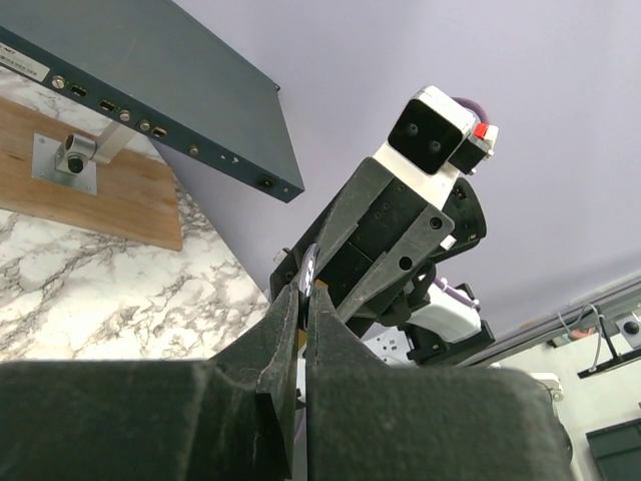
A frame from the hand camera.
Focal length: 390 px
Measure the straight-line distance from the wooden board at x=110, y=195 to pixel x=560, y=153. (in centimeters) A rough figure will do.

82 centimeters.

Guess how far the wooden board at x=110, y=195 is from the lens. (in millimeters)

719 millimeters.

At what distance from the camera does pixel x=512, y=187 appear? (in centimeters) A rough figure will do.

73 centimeters.

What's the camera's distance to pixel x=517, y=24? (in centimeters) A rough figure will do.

65 centimeters.

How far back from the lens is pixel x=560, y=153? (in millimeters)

688 millimeters.

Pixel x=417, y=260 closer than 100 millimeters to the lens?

No.

